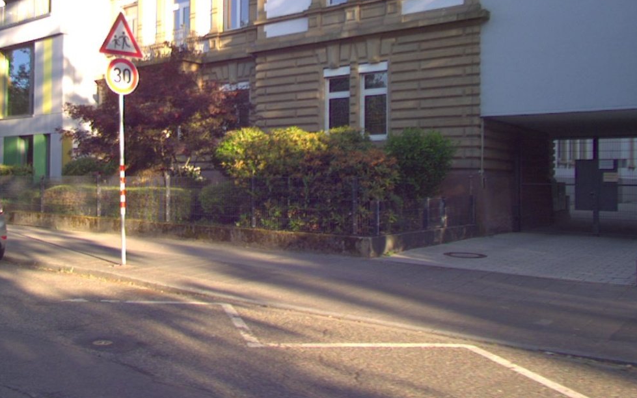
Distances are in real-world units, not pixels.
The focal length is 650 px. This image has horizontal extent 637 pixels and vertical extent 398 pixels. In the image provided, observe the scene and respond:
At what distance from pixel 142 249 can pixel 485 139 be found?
896 cm

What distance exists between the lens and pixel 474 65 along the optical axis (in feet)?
54.3

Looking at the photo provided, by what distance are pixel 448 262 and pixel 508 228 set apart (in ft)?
22.0

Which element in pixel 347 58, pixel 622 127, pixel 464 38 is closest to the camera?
pixel 464 38

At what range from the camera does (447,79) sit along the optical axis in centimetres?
1678

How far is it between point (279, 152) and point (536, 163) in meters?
9.90

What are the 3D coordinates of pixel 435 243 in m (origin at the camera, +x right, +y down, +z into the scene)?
(2.38, 0.88, 14.21)

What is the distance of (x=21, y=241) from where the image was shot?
13542mm

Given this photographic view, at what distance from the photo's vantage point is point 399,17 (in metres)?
17.3

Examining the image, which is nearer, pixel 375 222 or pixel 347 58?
pixel 375 222

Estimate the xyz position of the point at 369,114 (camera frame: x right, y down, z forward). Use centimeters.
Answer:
(139, -231, 1859)

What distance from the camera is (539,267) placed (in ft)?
37.3

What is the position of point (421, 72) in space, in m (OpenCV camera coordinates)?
(2.60, -3.16, 17.17)

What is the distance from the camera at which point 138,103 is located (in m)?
14.7

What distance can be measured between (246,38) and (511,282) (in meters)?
13.2

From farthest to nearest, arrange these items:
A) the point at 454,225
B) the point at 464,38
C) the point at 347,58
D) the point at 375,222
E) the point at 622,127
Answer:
the point at 622,127 → the point at 347,58 → the point at 464,38 → the point at 454,225 → the point at 375,222

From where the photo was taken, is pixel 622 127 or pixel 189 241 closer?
pixel 189 241

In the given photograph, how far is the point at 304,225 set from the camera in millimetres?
12693

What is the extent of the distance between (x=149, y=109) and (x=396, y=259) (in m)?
6.50

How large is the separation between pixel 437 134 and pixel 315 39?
505 cm

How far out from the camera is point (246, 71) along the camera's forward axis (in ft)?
68.1

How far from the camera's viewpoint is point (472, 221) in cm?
1622

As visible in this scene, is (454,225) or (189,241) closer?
(189,241)
